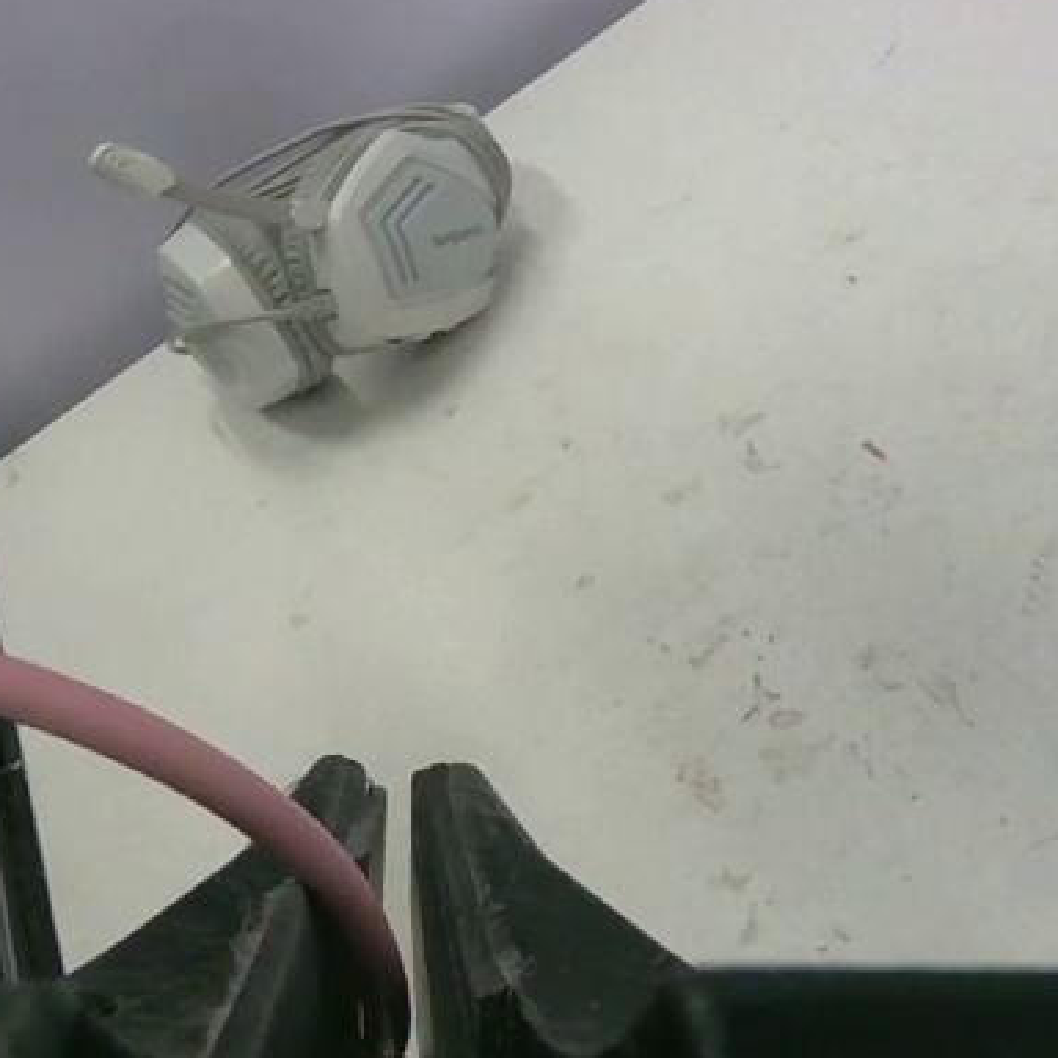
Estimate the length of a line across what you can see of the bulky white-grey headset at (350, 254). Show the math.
Real size: about 15.3 cm
Edges: (164, 277), (498, 236)
Size in the image = sqrt((498 - 164)^2 + (277 - 236)^2) = 337 px
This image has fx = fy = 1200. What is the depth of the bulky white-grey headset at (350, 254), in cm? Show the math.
Distance = focal length * real size / size in the image = 1200 * 15.3 / 337 = 54.5 cm
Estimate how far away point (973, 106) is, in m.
0.504
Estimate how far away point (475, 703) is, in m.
0.429
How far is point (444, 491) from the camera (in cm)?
50.7
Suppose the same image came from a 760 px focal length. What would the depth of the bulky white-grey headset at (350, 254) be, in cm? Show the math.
Distance = focal length * real size / size in the image = 760 * 15.3 / 337 = 34.5 cm
